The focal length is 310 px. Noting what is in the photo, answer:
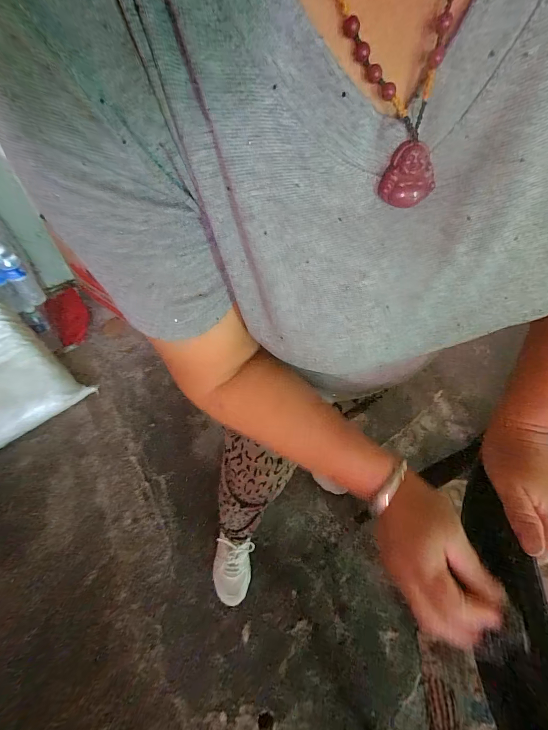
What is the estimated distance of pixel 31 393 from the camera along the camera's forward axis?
1.053m

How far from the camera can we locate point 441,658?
0.460 m

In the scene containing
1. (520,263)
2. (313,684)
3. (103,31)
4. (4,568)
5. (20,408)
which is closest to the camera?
(103,31)

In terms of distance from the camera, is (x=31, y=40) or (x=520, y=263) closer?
(x=31, y=40)

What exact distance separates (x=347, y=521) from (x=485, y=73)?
3.390 ft

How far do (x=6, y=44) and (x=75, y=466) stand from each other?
118.7cm

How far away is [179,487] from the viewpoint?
1.029 meters

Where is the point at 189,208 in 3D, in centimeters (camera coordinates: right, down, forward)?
(-4.2, -7.7, 15.4)

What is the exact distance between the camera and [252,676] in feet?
2.482

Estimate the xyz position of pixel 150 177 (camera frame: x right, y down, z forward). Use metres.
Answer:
(-0.054, -0.082, 0.137)

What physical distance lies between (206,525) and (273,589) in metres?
0.270

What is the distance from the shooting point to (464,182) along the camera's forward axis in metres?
0.152

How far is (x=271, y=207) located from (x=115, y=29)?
3.09 inches

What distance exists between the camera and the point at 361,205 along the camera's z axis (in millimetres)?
161

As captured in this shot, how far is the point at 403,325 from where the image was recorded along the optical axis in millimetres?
195

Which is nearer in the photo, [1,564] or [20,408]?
[1,564]

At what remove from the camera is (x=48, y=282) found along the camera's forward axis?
57.36 inches

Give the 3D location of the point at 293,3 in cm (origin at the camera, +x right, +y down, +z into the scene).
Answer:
(0.7, -12.5, 10.9)

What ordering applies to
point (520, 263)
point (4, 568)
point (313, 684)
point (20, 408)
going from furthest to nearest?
point (20, 408) > point (4, 568) > point (313, 684) > point (520, 263)

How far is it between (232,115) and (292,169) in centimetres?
3.2

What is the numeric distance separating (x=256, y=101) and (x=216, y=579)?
980 millimetres

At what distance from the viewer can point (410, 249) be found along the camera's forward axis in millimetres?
168

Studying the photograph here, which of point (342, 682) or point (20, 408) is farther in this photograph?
point (20, 408)
